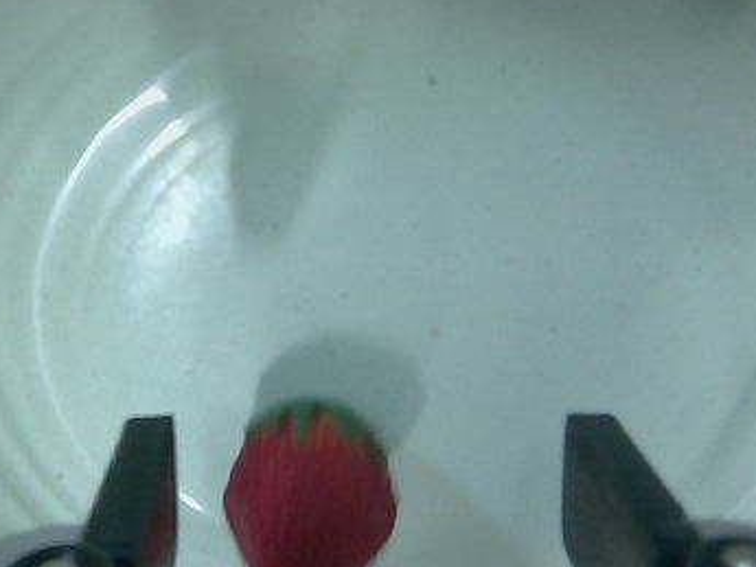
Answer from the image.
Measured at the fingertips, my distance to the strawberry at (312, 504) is 0.031 m.
